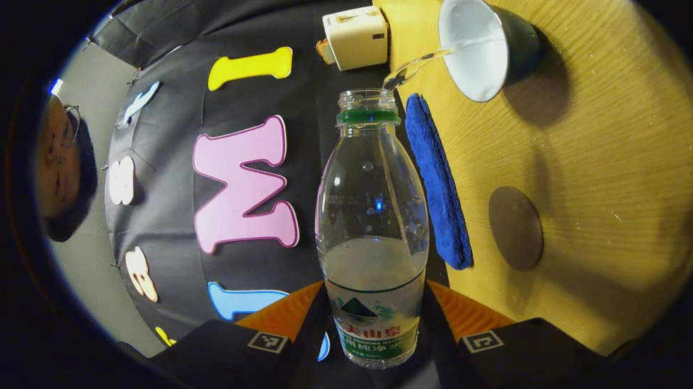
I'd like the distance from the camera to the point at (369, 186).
9.5 centimeters
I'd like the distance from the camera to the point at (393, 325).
10.3 centimeters
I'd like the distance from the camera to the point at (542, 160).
10.3 centimeters
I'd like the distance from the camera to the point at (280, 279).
48.2 centimeters
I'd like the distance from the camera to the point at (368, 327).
10.3 centimeters
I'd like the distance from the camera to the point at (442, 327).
8.2 centimeters
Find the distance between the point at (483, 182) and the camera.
20.7 centimeters
